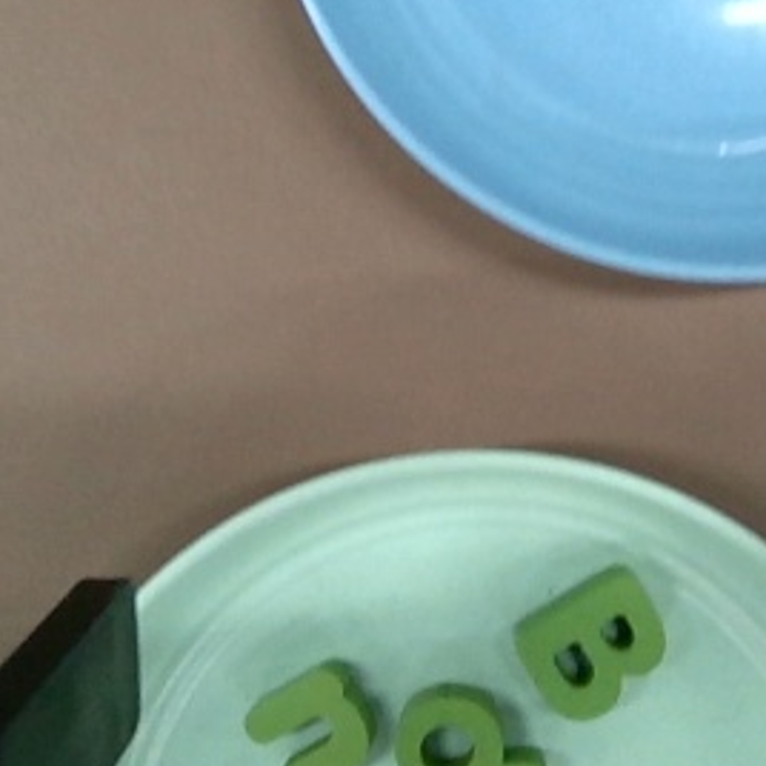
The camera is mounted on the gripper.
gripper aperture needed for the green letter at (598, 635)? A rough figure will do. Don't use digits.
Three centimetres.
